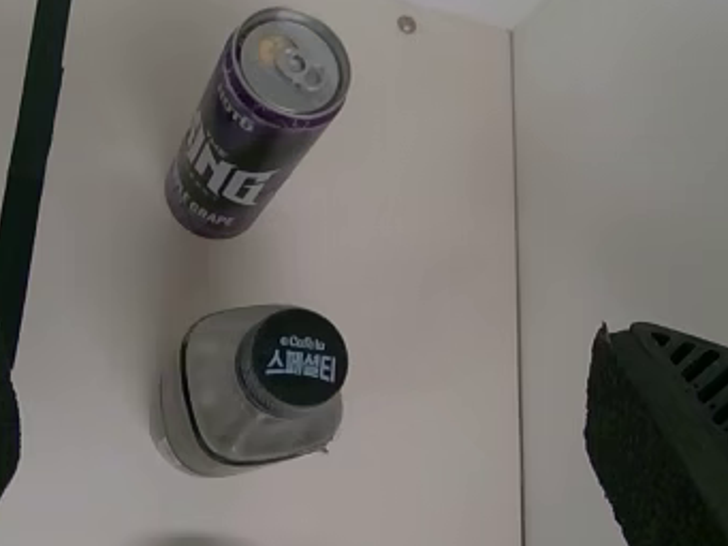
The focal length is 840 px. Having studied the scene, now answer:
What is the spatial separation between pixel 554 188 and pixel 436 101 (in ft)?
0.342

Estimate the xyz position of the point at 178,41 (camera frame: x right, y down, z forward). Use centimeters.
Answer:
(-11.4, -14.2, 51.9)

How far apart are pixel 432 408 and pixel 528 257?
0.403ft

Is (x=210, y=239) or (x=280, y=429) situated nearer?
(x=280, y=429)

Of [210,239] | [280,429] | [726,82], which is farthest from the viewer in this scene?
[210,239]

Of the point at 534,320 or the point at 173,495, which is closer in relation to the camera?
the point at 173,495

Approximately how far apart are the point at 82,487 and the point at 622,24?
0.401 metres

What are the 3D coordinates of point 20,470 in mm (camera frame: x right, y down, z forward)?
(-171, 98, 413)

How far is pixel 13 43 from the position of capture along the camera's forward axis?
0.479m

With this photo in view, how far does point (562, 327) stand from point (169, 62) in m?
0.288

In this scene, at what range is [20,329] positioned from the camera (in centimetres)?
43.3

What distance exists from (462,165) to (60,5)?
0.271m

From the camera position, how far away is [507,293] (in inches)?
21.91

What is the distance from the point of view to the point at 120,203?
47.4 cm

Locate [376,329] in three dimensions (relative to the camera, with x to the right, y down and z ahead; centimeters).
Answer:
(0.8, 3.5, 51.2)

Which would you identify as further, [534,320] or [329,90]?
[534,320]

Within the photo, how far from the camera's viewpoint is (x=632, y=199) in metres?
0.469

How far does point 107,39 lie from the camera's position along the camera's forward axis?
0.501 metres

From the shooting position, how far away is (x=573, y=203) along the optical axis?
52.0 centimetres

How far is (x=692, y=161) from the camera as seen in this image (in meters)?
0.430

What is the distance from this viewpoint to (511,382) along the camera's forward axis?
21.17 inches

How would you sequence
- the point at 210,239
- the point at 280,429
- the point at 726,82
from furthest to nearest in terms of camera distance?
the point at 210,239, the point at 726,82, the point at 280,429

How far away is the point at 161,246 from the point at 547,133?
0.263 metres
